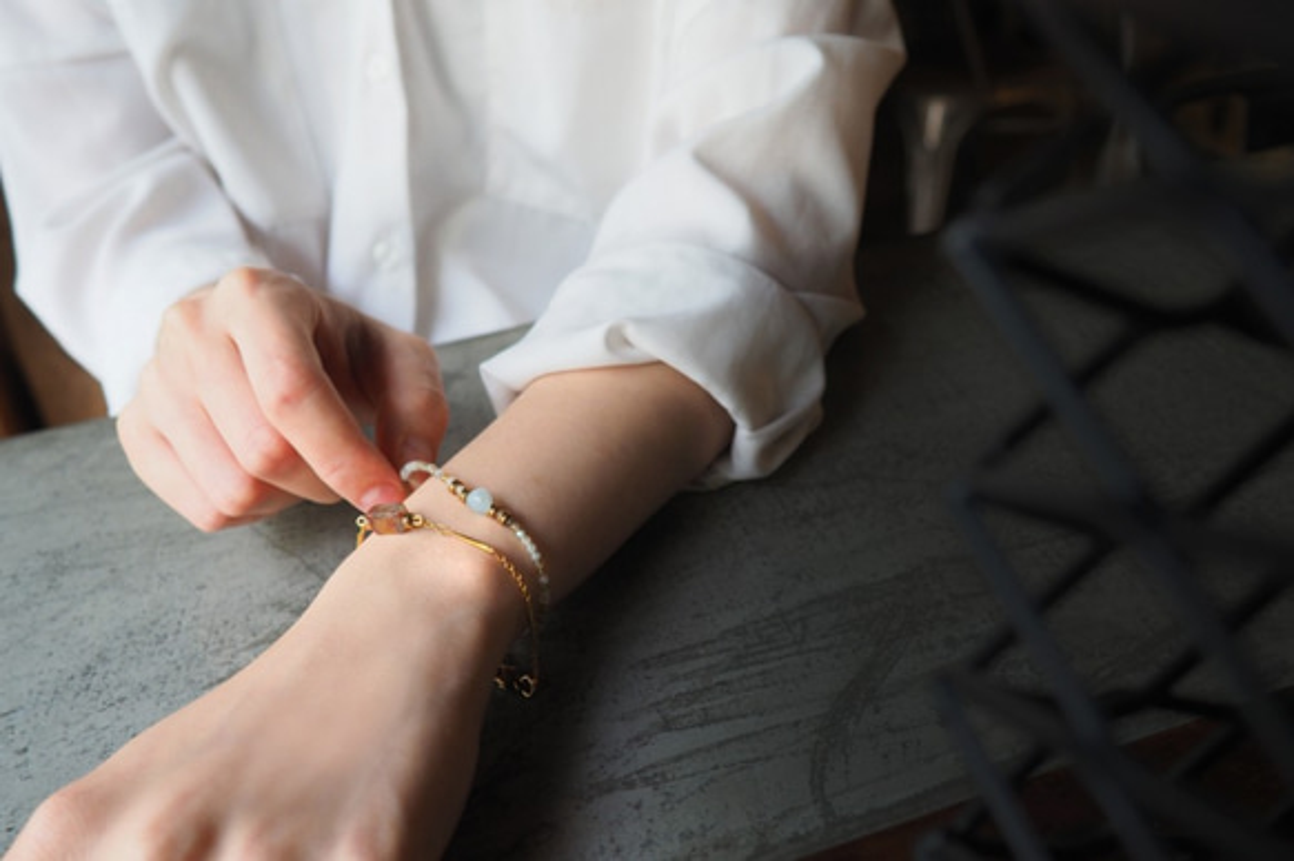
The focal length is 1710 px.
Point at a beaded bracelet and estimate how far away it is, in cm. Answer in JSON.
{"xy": [411, 522], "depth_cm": 50.6}
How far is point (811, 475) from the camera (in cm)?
55.0
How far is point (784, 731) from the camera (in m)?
0.454
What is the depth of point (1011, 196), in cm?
26.9
